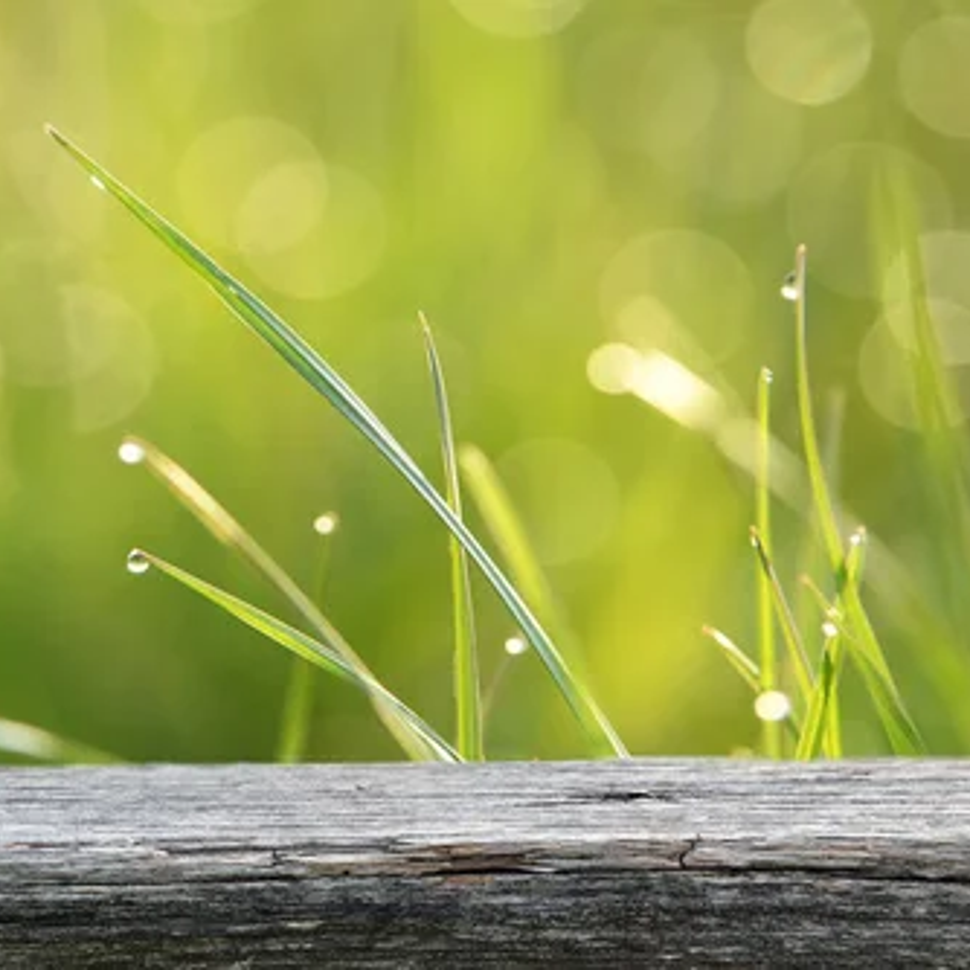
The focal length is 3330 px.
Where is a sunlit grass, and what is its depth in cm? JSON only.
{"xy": [361, 422], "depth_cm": 51.0}
